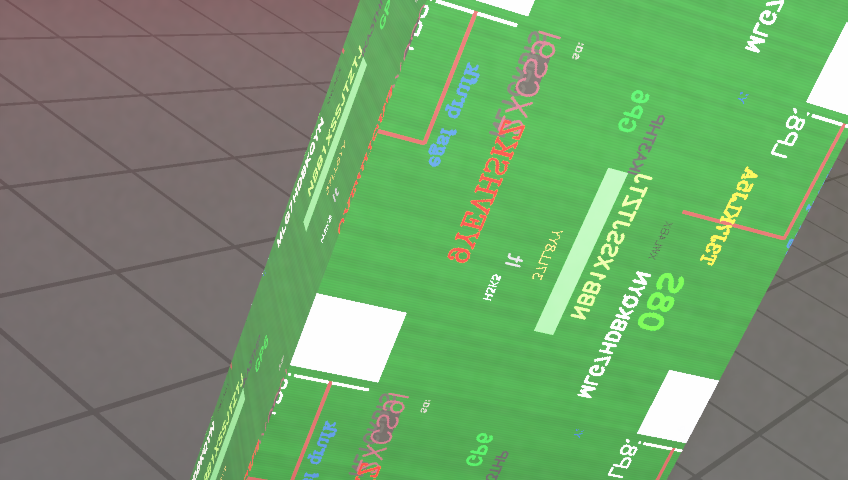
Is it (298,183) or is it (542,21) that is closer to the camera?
(542,21)

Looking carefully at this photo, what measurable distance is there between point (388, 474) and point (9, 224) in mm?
193

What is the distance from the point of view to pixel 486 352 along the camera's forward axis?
26.2 cm

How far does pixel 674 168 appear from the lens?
0.824 ft

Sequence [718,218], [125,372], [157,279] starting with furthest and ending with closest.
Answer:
[157,279]
[125,372]
[718,218]

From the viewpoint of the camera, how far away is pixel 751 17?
0.786ft

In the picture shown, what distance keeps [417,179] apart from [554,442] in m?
0.069

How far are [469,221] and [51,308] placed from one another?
6.94 inches

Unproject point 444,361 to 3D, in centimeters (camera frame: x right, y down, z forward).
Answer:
(0.4, 2.4, 26.1)

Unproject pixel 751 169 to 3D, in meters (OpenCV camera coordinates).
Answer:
(0.062, -0.013, 0.255)

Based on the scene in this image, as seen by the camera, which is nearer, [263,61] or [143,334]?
[143,334]

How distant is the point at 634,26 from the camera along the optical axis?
236mm

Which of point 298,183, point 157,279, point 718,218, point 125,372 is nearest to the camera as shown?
point 718,218

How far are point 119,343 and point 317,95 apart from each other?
0.866 ft

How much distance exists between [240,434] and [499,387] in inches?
2.16

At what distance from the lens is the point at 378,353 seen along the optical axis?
0.844 feet

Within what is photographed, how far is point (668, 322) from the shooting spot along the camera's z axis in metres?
0.268

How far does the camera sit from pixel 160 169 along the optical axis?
1.602 feet

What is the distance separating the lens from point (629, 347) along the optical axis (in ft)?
0.882

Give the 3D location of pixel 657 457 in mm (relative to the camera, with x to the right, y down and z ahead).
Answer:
(49, 46, 284)

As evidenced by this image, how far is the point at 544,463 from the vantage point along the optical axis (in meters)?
0.279

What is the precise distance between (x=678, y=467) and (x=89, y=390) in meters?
0.189
